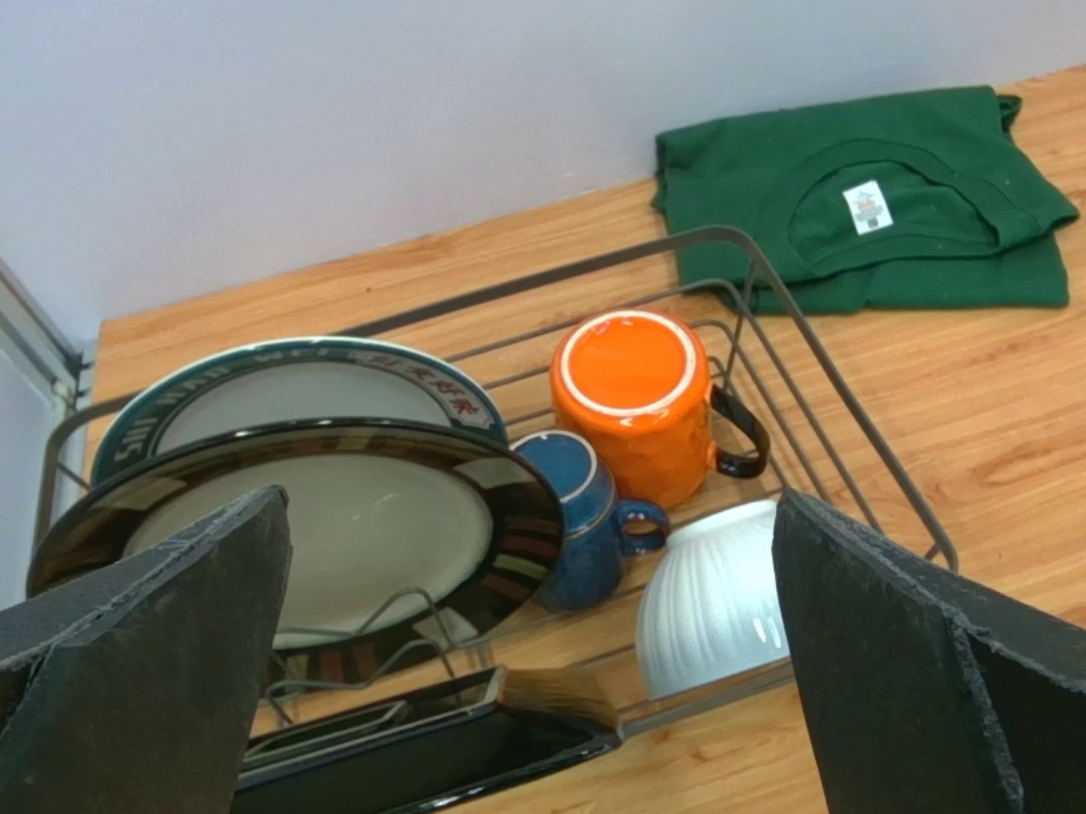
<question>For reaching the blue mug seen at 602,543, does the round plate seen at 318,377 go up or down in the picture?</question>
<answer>down</answer>
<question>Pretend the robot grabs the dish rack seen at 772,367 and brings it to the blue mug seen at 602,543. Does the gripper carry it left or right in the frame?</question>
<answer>left</answer>
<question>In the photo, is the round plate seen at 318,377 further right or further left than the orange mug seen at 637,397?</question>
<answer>left</answer>
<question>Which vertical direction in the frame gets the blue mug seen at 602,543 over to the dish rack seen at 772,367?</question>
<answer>up</answer>
